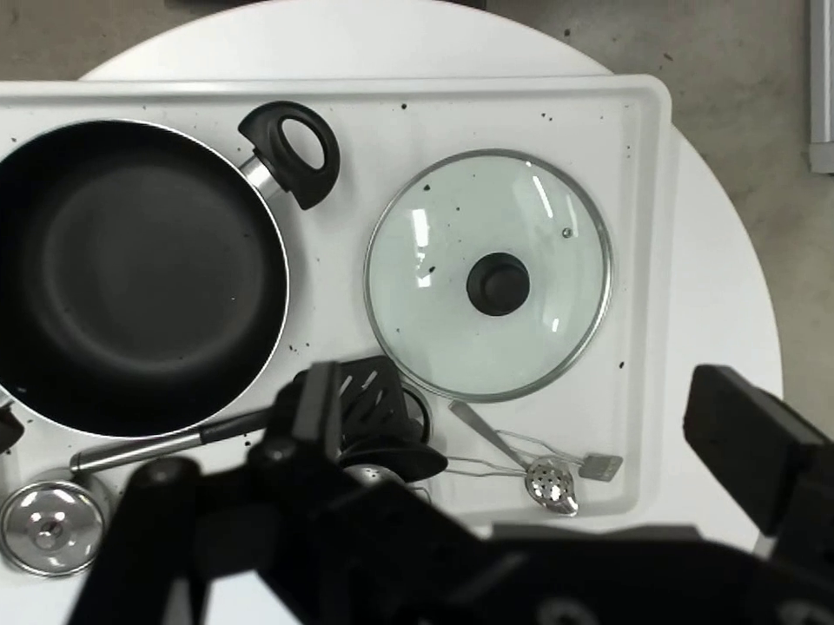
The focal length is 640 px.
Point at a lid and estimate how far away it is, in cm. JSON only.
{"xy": [438, 305], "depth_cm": 63.9}
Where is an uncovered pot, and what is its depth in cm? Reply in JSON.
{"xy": [125, 273], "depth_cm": 58.9}
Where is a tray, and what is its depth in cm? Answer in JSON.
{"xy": [653, 261], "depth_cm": 64.8}
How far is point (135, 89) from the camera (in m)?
0.541
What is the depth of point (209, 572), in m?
0.109
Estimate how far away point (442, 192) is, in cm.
61.7
